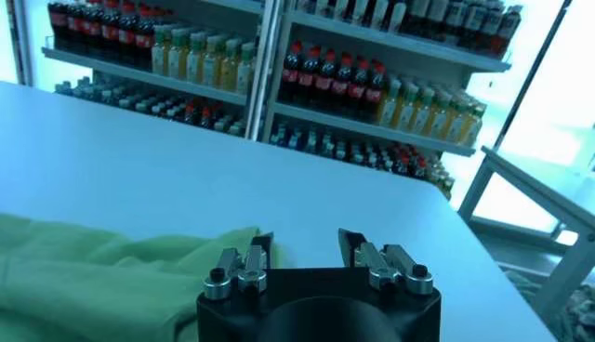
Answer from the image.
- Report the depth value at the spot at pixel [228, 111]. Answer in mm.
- 1171 mm
